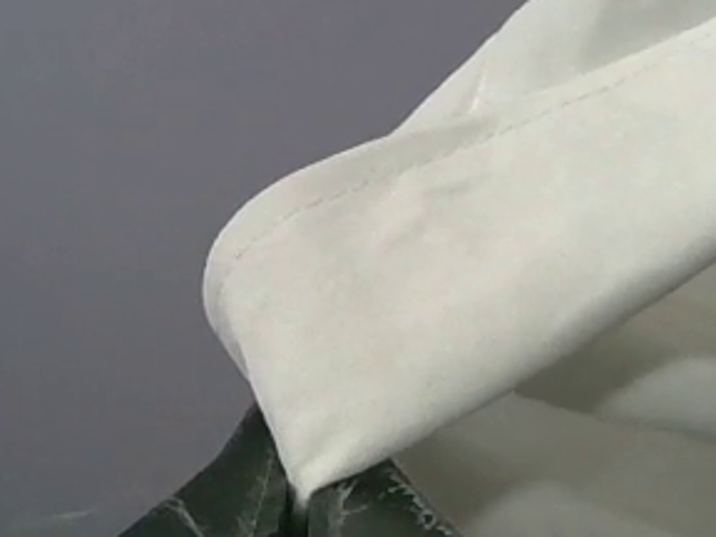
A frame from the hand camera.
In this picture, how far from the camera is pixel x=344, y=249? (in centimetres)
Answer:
11.4
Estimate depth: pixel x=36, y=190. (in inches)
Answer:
23.6
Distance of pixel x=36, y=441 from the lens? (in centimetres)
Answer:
76.2
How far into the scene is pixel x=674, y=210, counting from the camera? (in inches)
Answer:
4.8
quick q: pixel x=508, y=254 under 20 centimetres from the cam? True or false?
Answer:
true
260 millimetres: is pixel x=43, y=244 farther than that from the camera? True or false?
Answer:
true
